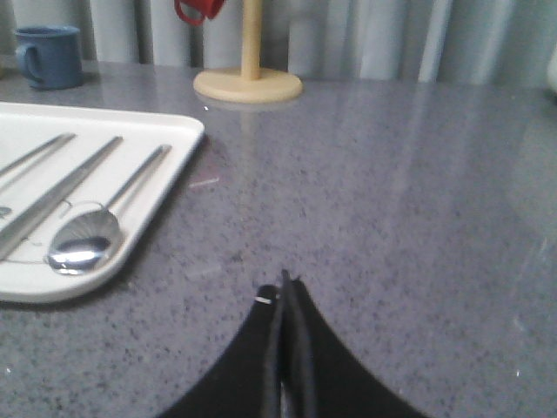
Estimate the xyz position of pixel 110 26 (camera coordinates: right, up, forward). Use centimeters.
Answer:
(-25.7, 26.7, 66.9)

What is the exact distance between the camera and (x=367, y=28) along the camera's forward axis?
2.101ft

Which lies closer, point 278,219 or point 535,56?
point 278,219

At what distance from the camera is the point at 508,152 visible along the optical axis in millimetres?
420

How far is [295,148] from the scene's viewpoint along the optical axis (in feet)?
1.338

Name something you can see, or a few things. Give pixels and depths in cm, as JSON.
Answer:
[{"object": "wooden mug stand", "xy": [248, 80], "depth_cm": 57.7}, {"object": "spoon", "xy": [87, 242], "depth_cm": 24.7}, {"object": "chopsticks", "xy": [61, 196], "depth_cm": 30.6}]

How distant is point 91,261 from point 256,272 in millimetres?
91

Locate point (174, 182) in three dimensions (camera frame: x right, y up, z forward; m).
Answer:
(-0.079, 0.013, 0.336)

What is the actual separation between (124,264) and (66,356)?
0.065 meters

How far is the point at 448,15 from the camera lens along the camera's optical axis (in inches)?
24.66

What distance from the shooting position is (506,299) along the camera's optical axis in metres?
0.236

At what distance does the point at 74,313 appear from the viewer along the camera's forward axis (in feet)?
0.700

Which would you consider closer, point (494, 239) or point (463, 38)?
point (494, 239)

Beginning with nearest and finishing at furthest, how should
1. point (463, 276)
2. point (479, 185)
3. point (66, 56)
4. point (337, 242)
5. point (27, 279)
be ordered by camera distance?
point (27, 279) → point (463, 276) → point (337, 242) → point (479, 185) → point (66, 56)

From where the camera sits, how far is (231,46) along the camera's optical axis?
2.242 ft

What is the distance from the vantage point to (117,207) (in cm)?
29.9

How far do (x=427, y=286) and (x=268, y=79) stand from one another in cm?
41.6

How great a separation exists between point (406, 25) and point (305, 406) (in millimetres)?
675
